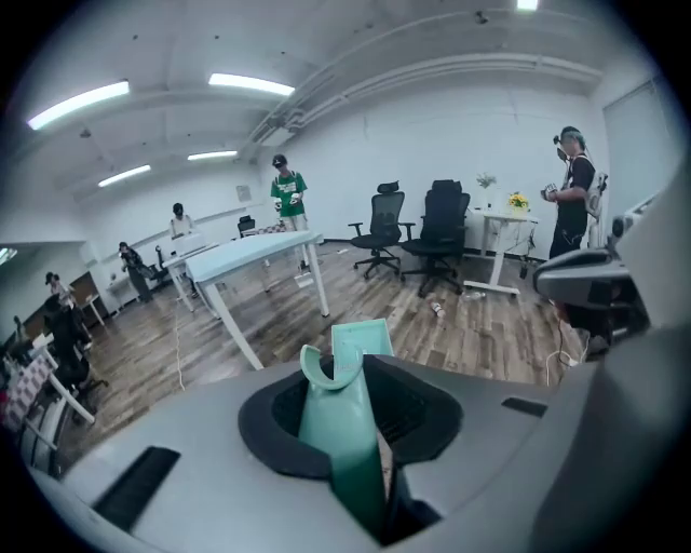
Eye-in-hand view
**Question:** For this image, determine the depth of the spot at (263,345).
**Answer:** about 118.2 centimeters

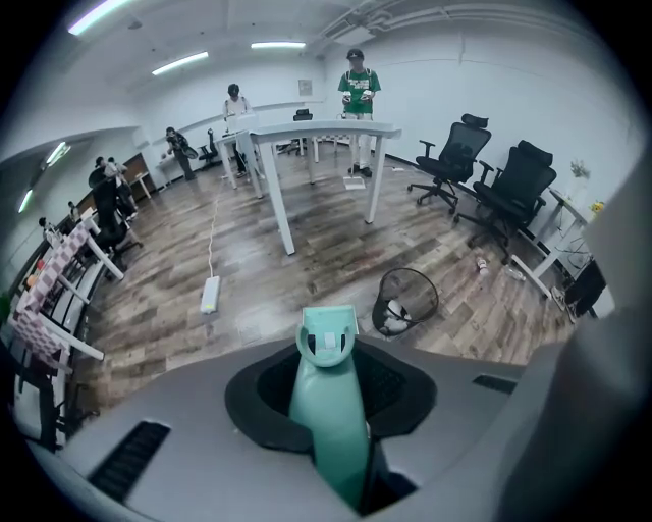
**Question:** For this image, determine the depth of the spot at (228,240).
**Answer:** about 116.9 centimeters

